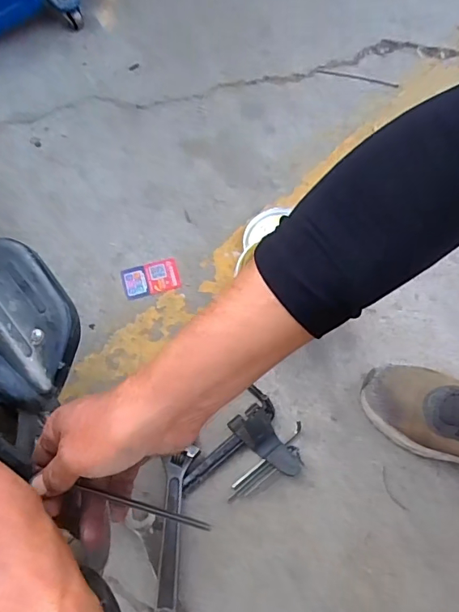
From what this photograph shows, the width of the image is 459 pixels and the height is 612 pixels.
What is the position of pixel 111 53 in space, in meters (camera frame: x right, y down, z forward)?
(-0.223, -0.463, 0.930)

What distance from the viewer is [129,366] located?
665 millimetres

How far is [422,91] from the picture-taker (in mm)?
900

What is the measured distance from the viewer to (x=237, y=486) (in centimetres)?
59.0

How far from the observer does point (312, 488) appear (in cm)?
58.8

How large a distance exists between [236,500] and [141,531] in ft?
0.41

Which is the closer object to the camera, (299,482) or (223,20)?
(299,482)

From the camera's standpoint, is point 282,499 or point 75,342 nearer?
point 75,342

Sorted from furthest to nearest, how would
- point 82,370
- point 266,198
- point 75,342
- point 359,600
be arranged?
point 266,198, point 82,370, point 359,600, point 75,342

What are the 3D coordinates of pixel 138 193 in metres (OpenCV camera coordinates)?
(-0.151, -0.180, 0.794)

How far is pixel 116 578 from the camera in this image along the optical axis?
537mm

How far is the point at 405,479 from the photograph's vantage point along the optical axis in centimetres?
59.3

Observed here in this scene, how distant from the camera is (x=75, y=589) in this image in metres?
0.21

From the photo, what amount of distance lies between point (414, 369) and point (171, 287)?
0.35m

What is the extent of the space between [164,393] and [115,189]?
23.03 inches

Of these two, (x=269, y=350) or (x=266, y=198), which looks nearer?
(x=269, y=350)

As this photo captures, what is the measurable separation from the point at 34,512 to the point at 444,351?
602 millimetres

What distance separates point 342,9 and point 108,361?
2.718 ft

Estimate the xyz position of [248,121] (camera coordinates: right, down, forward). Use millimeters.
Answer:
(28, -308, 856)

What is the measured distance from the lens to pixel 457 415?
0.55 m

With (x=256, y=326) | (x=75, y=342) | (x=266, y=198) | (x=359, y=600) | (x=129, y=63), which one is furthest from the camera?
(x=129, y=63)

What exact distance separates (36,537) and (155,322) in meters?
0.49

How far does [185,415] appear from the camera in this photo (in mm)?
288
